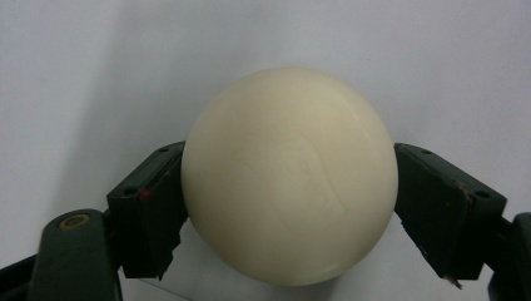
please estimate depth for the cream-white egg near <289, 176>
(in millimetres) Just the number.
67

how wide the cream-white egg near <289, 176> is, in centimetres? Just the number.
5.6

